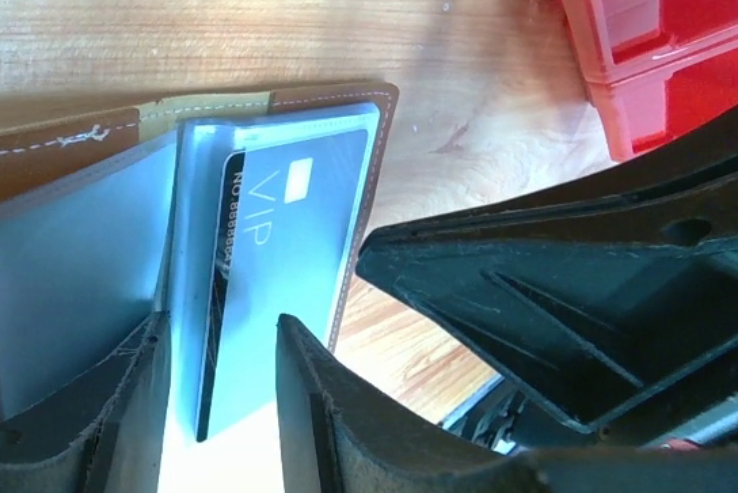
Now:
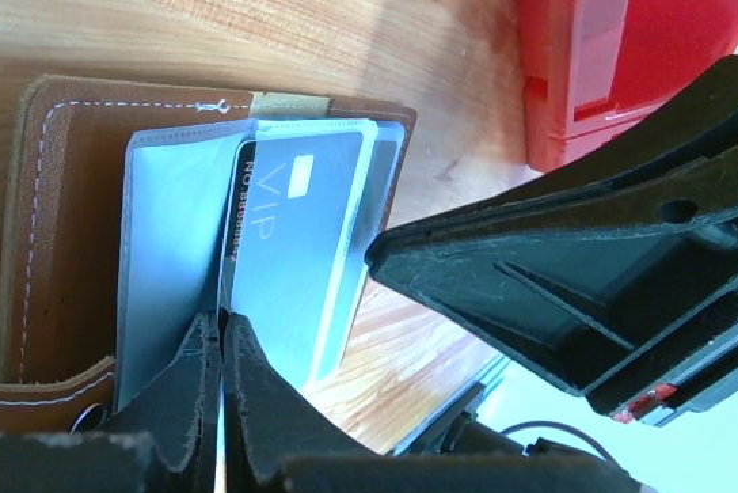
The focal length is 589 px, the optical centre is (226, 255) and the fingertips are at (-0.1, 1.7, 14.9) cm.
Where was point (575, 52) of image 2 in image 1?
out of view
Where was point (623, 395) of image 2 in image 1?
[635, 441]
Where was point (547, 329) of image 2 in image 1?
[549, 349]
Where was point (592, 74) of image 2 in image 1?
[628, 8]
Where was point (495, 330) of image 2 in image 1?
[490, 344]
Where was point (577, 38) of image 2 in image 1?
out of view
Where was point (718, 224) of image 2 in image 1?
[737, 251]
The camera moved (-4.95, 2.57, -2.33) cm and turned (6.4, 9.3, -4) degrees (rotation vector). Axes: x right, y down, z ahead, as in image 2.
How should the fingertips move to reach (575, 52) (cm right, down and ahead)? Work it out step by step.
Same point in image 1: out of view, so can't triangulate
Estimated depth ~ 22.9 cm
Right of the camera ~ 13.8 cm
Down from the camera ~ -8.0 cm
From the fingertips = (right, down, depth) - fingertips = (13.8, -8.0, 22.9) - (-0.1, 1.7, 14.9) = (13.9, -9.7, 8.0) cm
Between the fingers? no
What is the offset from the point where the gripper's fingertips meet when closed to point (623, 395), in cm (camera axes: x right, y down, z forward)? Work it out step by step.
Same point in image 1: (635, 441)
Lens distortion: small
Without the rotation = (635, 441) rotated by (-6.4, -9.3, 4) degrees = (505, 519)
Disparity in y = 519 - 395 = 124 px
Pixels from centre = 519 - 255 = 264 px
Depth = (focal length * move down - pixels from centre * move ahead) / disparity = (589 * 2.57 - 264 * (-2.33)) / 124 = (1513.73 - (-615.12)) / 124 = 2128.85 / 124 = 17.2 cm
Right of the camera ~ 11.8 cm
Down from the camera ~ 4.1 cm
From the fingertips = (right, down, depth) - fingertips = (11.8, 4.1, 17.2) - (-0.1, 1.7, 14.9) = (11.9, 2.4, 2.3) cm
Between the fingers? no
